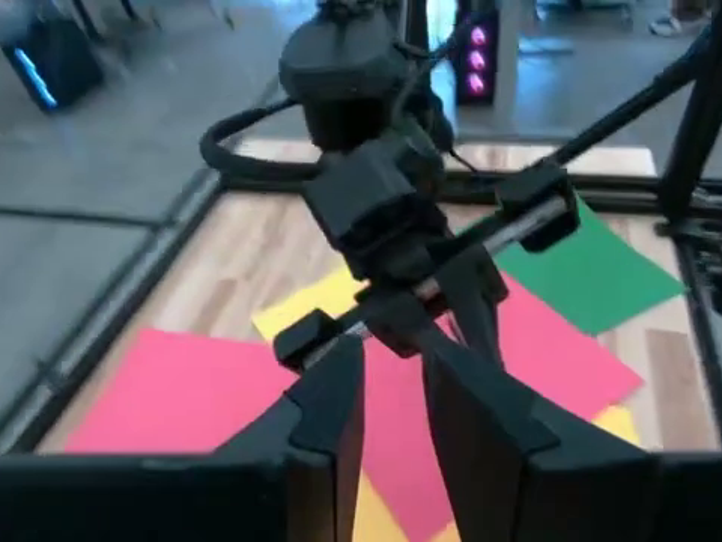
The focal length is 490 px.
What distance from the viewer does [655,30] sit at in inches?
115.21

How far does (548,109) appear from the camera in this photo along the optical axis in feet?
8.003

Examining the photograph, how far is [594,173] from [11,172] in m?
3.169

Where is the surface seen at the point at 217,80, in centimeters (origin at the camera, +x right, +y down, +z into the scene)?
(-99.7, -131.9, 336.2)

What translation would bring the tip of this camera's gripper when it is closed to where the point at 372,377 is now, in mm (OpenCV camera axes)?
(5, 108, 477)

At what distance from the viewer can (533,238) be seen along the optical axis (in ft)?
0.913

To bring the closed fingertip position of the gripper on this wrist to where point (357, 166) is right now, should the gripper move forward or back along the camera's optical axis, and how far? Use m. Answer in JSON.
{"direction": "forward", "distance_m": 0.127}

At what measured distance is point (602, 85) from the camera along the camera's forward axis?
2.539 m

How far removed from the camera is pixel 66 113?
329.6 centimetres

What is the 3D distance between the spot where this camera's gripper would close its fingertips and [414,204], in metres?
0.144

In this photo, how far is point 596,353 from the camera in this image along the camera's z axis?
1.855 ft

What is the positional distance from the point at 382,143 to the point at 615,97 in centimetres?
265.1

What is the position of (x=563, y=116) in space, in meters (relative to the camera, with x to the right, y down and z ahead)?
(0.981, -0.748, 2.374)

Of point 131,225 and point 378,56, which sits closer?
point 378,56

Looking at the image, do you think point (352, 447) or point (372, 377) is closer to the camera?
point (352, 447)

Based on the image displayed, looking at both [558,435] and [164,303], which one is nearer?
[558,435]

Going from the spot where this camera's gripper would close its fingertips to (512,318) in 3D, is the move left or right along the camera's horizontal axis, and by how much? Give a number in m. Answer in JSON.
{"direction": "right", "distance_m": 0.182}

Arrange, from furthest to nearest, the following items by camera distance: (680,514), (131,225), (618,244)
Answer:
(131,225) → (618,244) → (680,514)

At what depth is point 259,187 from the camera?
0.896 m

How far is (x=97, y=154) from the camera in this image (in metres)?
2.806

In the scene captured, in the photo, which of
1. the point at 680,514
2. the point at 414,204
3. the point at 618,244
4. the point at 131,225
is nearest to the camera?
the point at 680,514

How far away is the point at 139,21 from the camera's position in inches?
171.37

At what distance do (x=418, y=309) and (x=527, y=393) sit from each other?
0.189 meters

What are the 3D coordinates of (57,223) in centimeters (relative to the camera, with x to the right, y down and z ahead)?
(-150.1, -23.4, 237.4)

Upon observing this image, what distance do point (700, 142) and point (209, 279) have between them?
695 millimetres

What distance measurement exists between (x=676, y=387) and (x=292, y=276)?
499 mm

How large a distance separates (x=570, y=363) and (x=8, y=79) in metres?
4.562
